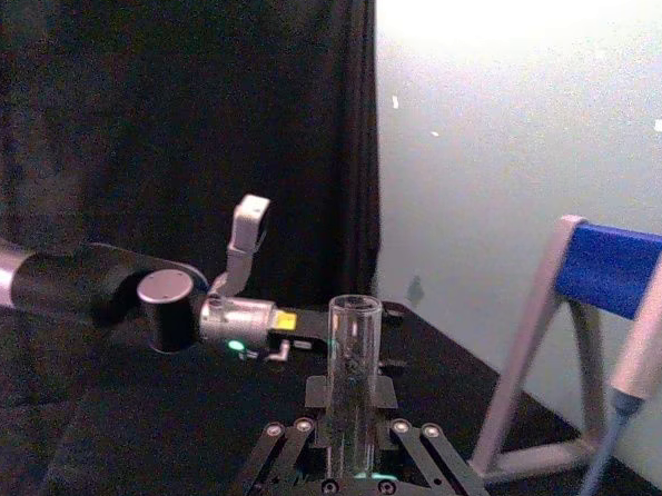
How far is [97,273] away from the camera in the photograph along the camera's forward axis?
0.495m

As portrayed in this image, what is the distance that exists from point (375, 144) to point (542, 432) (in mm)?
745

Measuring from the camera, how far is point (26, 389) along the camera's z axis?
92.6cm

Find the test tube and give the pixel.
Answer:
(354,360)

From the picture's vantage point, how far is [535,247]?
605 mm

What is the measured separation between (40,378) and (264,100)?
781 millimetres

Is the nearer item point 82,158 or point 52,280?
point 52,280

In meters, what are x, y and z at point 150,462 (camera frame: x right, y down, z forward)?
(-0.192, 0.229, 0.461)

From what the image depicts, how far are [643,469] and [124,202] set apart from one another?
0.948 metres

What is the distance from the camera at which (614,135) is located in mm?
480

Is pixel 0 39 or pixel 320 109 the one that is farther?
pixel 320 109

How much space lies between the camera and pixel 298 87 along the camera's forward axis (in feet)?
3.345

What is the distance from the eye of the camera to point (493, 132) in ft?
2.214

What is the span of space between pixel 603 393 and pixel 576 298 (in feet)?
0.480

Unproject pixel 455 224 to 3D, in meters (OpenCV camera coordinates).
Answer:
(0.223, -0.043, 0.784)

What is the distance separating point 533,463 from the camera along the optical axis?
45.6cm

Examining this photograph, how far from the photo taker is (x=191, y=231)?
3.209 feet

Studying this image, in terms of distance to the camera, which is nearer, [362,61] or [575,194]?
[575,194]
